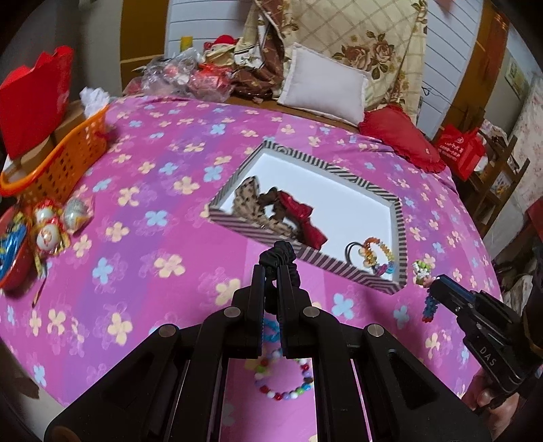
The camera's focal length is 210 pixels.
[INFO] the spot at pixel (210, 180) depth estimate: 37.5 centimetres
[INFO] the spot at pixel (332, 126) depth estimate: 65.5 centimetres
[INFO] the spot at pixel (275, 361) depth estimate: 20.8 centimetres
